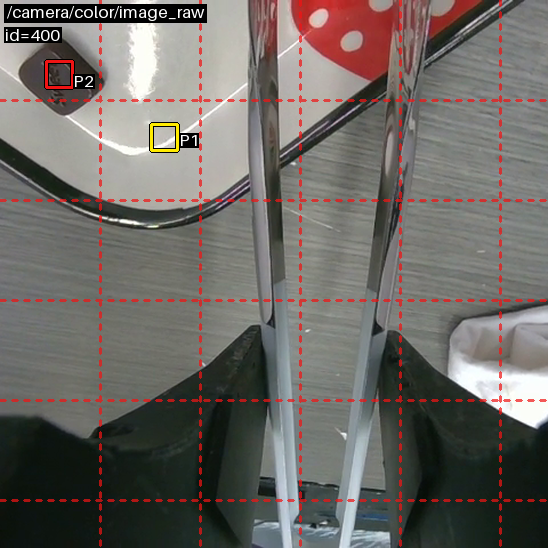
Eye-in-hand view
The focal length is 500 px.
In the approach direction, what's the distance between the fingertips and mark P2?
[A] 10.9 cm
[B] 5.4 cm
[B]
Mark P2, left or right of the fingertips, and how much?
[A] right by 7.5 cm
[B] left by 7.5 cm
[B]
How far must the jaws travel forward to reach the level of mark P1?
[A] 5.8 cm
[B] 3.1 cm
[A]
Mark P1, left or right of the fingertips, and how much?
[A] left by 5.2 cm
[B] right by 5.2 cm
[A]
